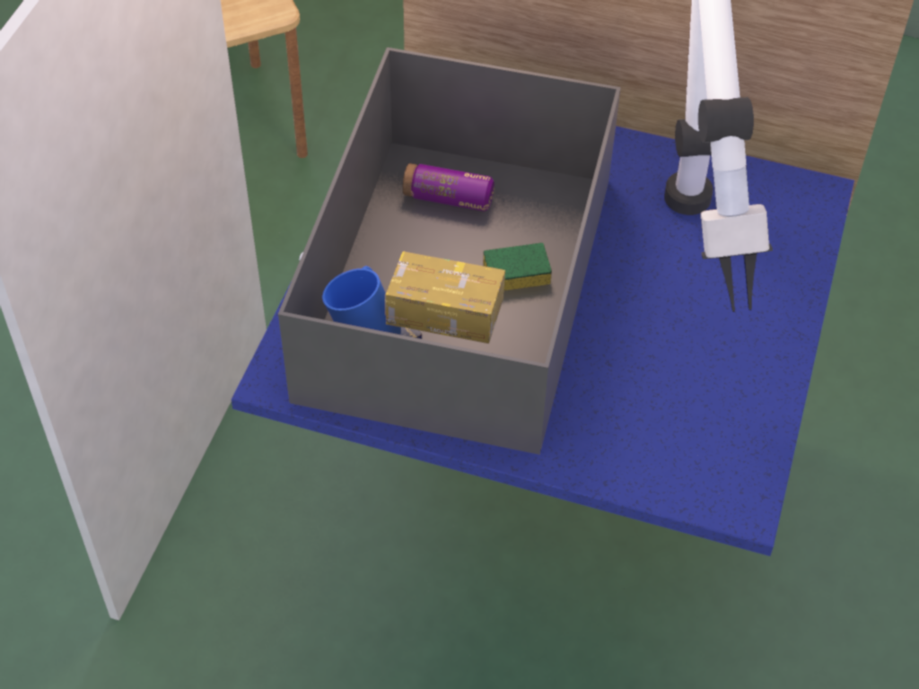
[INFO] the point at <577, 100> depth (from camera) (m): 2.56
[INFO] d(the sponge seen at <520, 265>, the box seen at <445, 297>) (m): 0.30
[INFO] farther object (the jar seen at <449, 187> | the box seen at <445, 297>): jar
[INFO] lens-to-sponge seen at <520, 265> distance (m): 2.52
[INFO] the point at <437, 187> camera distance (m): 2.60
